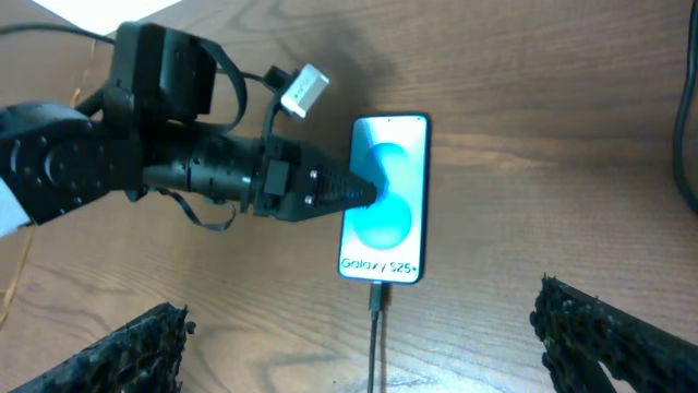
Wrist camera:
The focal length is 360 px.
Is the phone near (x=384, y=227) inside 40 cm of the manipulator's finger tips? Answer in JSON.
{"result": true}
